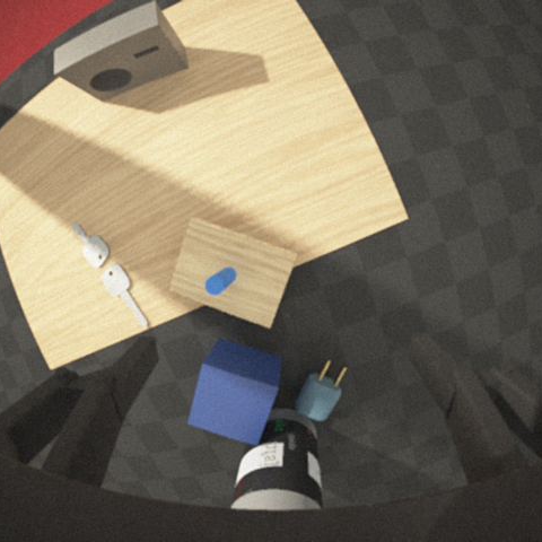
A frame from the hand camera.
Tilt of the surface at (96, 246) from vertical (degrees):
89
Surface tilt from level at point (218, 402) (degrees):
0
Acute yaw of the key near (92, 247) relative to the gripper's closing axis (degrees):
46
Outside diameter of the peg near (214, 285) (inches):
0.4
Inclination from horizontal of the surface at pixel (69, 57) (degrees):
0
